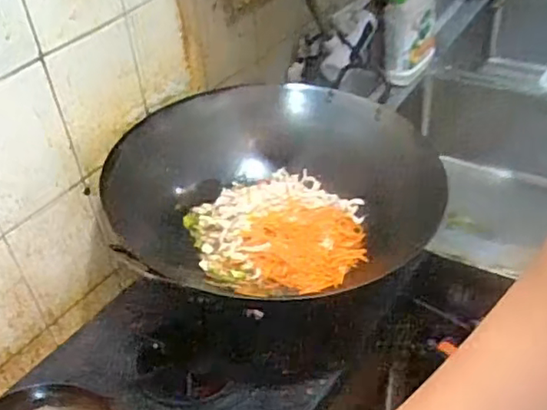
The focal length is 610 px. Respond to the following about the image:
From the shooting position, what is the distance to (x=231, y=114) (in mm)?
1120

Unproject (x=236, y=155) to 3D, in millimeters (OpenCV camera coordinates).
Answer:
(-68, -86, 1106)

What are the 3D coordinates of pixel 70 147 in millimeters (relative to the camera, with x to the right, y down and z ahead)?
(-310, -85, 933)

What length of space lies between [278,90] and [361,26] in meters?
0.34

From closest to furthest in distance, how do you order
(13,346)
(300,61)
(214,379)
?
(214,379) < (13,346) < (300,61)

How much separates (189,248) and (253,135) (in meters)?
0.27

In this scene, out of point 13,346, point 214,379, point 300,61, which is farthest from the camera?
point 300,61

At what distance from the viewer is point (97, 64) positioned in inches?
36.79

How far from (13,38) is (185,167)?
0.37 m

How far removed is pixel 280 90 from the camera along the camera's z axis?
1143 millimetres

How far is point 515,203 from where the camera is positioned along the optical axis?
5.361 feet

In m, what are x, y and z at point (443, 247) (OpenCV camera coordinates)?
(0.284, 0.074, 1.036)

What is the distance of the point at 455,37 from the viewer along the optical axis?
2.01 meters

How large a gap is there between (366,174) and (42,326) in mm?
607

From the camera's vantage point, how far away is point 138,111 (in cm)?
103.4

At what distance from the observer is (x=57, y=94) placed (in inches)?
34.97

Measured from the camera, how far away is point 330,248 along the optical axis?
3.119 feet

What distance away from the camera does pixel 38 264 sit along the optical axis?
945 mm

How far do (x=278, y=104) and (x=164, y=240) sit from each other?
343 mm

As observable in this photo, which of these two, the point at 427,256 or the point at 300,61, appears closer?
the point at 427,256

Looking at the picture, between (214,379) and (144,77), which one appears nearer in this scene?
(214,379)

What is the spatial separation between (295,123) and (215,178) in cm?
17.3

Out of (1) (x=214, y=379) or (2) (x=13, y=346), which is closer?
(1) (x=214, y=379)
